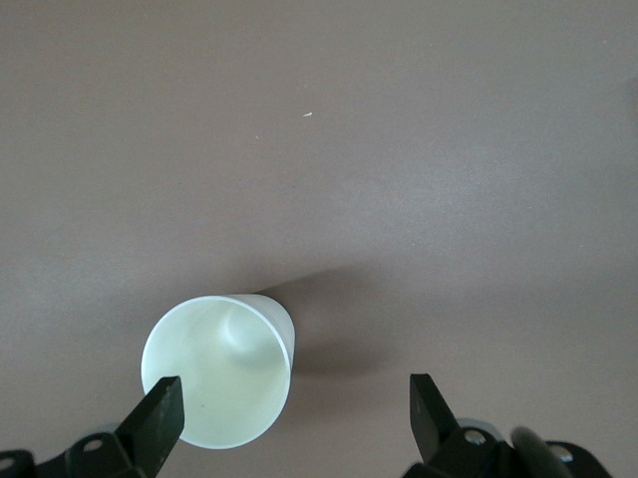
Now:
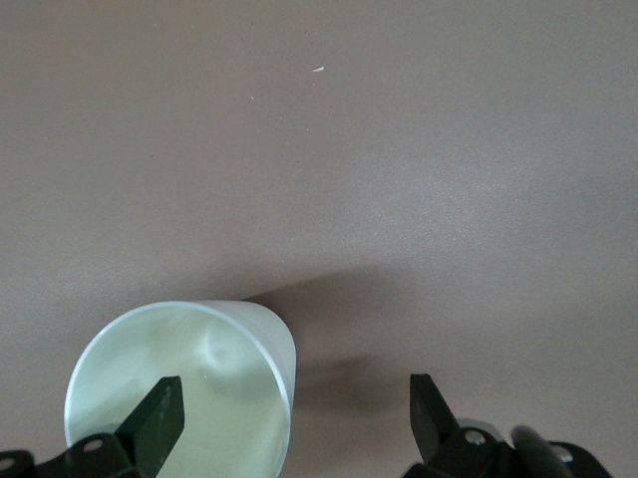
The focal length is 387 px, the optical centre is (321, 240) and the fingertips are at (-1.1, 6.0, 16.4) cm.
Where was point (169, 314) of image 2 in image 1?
[201, 305]
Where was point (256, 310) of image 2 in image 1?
[266, 301]
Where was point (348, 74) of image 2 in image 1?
[331, 117]
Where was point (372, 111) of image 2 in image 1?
[351, 145]
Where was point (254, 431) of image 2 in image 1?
[265, 388]
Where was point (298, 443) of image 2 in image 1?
[297, 399]
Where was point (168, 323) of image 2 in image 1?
[201, 310]
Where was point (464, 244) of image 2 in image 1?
[446, 240]
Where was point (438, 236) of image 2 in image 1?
[420, 236]
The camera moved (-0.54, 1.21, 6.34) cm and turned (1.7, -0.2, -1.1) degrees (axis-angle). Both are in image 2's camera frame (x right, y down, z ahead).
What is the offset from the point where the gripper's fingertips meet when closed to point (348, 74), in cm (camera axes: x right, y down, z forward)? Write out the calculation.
In image 1: (331, 117)
Lens distortion: small
With the camera's turn undone = (331, 117) rotated by (-1.7, 0.2, 1.1) degrees = (334, 130)
Shift in y = 130 - 74 = 56 px
Pixels from centre = 130 - 240 = -110 px
Depth = (focal length × move down - pixels from centre × move ahead) / shift = (387 × 1.21 - (-110) × 6.34) / 56 = (468.27 - (-697.4)) / 56 = 1165.67 / 56 = 20.8 cm
Right of the camera = (x - centre x) × depth / focal length = (348 - 321) × 20.8 / 387 = 1.5 cm
Down from the camera = (y - centre y) × depth / focal length = (74 - 240) × 20.8 / 387 = -8.9 cm
Offset = (right, down, depth) - fingertips = (1.5, -8.9, 20.8) - (-1.1, 6.0, 16.4) = (2.6, -14.9, 4.4) cm
Would closing now pinch that exact spot? no
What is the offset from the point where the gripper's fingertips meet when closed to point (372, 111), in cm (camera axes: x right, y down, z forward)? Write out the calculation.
In image 1: (351, 145)
Lens distortion: small
With the camera's turn undone = (351, 145) rotated by (-1.7, 0.2, 1.1) degrees = (354, 158)
Shift in y = 158 - 111 = 47 px
Pixels from centre = 158 - 240 = -82 px
Depth = (focal length × move down - pixels from centre × move ahead) / shift = (387 × 1.21 - (-82) × 6.34) / 47 = (468.27 - (-519.88)) / 47 = 988.15 / 47 = 21.0 cm
Right of the camera = (x - centre x) × depth / focal length = (372 - 321) × 21.0 / 387 = 2.8 cm
Down from the camera = (y - centre y) × depth / focal length = (111 - 240) × 21.0 / 387 = -7.0 cm
Offset = (right, down, depth) - fingertips = (2.8, -7.0, 21.0) - (-1.1, 6.0, 16.4) = (3.9, -13.0, 4.6) cm
Would closing now pinch that exact spot? no
